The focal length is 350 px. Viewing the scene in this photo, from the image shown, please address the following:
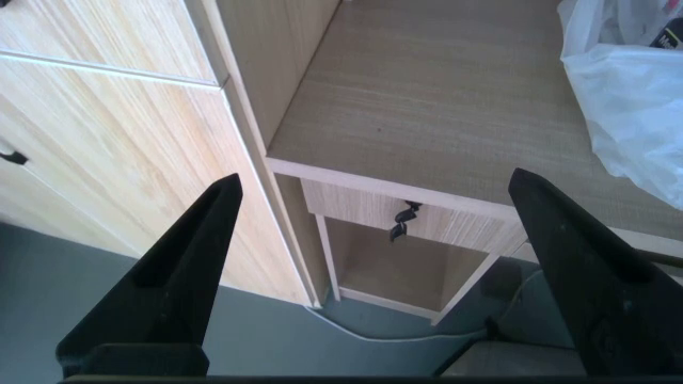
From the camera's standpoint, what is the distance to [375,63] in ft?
1.58

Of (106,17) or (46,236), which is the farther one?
(46,236)

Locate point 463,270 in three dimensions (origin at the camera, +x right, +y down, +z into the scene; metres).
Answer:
(0.248, 0.141, 0.711)

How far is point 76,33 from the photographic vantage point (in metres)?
0.29

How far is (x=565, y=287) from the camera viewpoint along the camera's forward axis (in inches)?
3.93

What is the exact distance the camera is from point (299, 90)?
17.97 inches

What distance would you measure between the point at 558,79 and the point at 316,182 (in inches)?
13.70

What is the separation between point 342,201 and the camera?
18.59 inches

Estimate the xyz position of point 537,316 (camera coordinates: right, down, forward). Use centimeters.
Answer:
(54.8, 32.3, 97.7)

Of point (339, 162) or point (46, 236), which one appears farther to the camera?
point (46, 236)

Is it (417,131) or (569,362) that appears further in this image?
(569,362)

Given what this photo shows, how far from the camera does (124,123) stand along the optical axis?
386mm

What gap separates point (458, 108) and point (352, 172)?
165mm

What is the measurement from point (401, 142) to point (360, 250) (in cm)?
60.5

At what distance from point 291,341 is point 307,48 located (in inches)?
30.94

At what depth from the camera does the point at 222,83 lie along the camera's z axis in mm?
304

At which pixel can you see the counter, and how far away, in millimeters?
(428,96), 447 millimeters

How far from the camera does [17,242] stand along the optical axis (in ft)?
3.89
